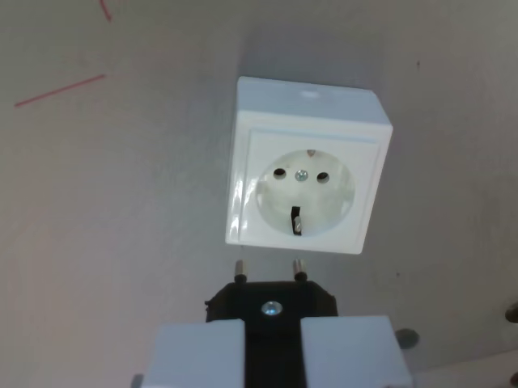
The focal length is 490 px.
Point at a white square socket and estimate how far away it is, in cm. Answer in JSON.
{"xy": [310, 147], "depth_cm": 19.0}
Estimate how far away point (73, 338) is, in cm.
30.2
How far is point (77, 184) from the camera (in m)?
0.256
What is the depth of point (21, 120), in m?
0.239
